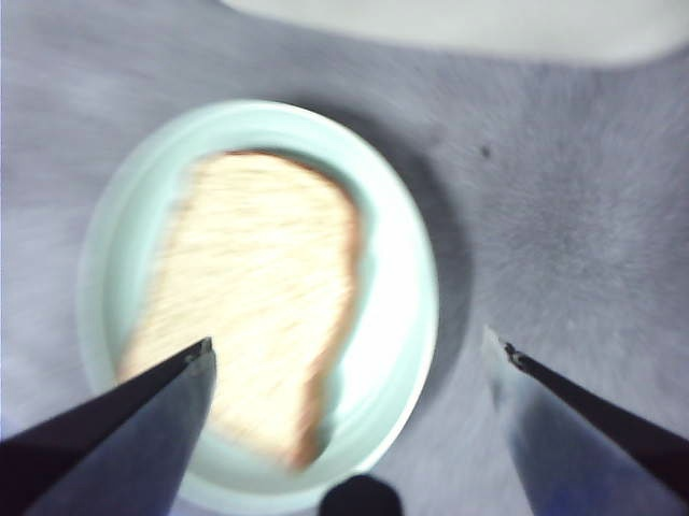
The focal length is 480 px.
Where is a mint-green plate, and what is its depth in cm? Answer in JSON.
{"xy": [377, 381], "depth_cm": 22.4}
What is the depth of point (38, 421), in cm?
31.8
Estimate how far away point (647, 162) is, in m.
0.19
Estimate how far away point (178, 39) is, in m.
0.28
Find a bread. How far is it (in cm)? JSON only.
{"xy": [254, 274], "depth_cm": 23.4}
